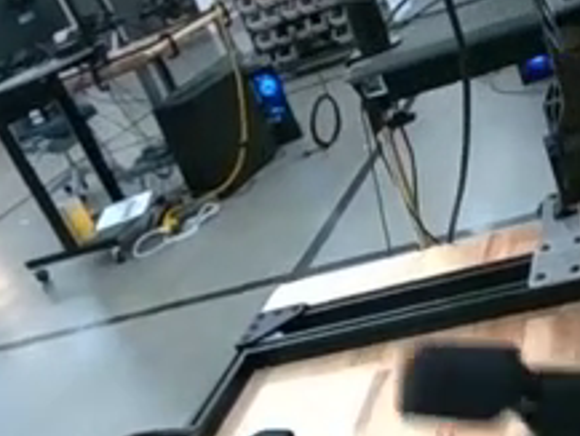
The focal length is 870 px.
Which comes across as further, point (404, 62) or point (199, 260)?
point (199, 260)

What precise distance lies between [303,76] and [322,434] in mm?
5466

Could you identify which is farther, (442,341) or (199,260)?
(199,260)

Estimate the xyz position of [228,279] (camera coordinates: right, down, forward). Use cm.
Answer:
(-24.7, 26.6, 373.1)

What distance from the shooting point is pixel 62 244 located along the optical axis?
15.560 ft

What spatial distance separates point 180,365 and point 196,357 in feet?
0.210

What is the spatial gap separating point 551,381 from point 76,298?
417.8 centimetres

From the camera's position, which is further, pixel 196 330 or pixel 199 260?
pixel 199 260

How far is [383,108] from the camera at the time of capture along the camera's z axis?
129.5cm

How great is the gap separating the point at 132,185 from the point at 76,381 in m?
1.960

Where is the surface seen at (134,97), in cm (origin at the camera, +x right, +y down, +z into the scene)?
(-90.7, -70.8, 553.1)

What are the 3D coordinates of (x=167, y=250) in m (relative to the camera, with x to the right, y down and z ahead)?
(-0.591, 0.169, 4.437)

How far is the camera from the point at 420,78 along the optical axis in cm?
121.8

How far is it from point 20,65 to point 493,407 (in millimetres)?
4342

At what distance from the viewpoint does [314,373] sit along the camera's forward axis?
776mm

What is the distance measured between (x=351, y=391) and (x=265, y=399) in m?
0.092

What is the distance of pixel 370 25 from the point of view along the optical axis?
1.253 meters

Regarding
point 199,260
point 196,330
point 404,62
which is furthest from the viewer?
point 199,260

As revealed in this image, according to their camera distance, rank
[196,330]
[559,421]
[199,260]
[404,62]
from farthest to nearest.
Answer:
1. [199,260]
2. [196,330]
3. [404,62]
4. [559,421]

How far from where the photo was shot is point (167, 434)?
2.360 feet

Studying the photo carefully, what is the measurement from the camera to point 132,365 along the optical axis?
3.336 metres

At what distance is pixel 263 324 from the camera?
2.889 ft

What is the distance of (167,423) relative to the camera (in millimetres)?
2791
